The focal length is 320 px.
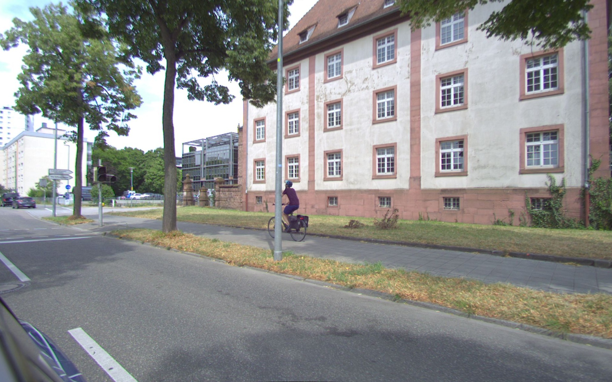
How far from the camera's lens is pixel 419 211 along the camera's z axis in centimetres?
1743

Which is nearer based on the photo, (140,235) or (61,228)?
(140,235)

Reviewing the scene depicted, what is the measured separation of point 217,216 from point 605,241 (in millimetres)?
16488

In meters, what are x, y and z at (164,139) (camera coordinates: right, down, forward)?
(-4.72, -1.68, 10.95)

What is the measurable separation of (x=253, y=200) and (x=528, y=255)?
21658mm

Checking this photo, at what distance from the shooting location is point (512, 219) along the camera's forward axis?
48.0 ft

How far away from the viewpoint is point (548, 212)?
542 inches

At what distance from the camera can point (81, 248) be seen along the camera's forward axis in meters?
9.03

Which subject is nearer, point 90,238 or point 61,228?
point 90,238

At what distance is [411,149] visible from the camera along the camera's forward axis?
58.4 ft

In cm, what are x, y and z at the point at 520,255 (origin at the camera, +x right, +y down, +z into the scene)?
(487, 142, 707)

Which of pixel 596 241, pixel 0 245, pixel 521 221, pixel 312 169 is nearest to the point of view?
pixel 596 241

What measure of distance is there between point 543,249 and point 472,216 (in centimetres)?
906

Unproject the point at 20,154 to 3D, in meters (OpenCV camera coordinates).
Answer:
(-67.02, -8.17, 75.98)

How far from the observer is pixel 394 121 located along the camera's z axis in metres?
18.5

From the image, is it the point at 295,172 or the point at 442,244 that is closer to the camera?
the point at 442,244

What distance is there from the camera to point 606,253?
656 cm

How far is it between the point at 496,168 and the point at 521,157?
3.60 feet

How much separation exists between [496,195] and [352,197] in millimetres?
7912

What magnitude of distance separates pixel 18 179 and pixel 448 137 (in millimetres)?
98793

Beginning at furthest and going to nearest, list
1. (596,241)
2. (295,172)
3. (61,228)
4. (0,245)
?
1. (295,172)
2. (61,228)
3. (0,245)
4. (596,241)

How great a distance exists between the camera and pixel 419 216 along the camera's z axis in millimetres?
17446

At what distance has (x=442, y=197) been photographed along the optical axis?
16.7 meters
